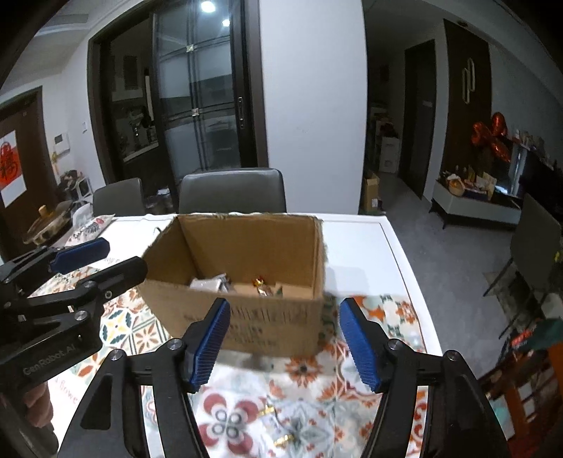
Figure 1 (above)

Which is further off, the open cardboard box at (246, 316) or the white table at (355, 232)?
The white table
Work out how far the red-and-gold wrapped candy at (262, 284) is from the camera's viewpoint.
381 mm
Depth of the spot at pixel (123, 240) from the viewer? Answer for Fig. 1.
565 mm
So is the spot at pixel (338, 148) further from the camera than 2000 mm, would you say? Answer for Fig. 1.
No
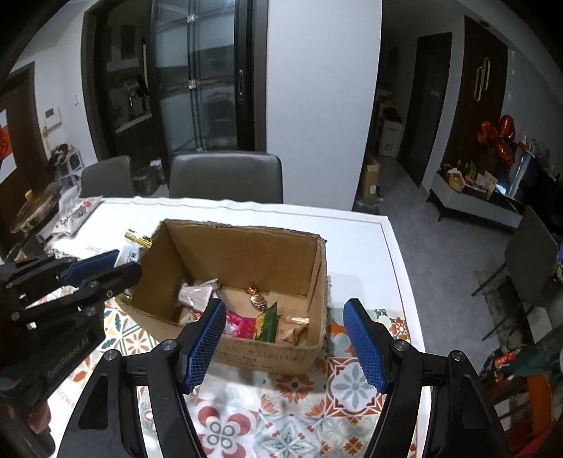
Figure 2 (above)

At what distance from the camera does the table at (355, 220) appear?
550 mm
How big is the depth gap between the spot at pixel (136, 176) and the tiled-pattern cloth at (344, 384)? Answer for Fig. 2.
1589 mm
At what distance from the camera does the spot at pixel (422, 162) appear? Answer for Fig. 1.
2255 mm
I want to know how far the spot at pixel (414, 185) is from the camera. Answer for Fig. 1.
2534 mm
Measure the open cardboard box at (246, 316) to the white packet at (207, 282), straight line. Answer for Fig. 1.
175 mm
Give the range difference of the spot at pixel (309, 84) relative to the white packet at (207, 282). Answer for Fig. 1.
616 mm
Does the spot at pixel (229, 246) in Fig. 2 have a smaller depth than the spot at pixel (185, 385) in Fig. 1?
No
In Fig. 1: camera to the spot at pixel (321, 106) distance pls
1056 mm
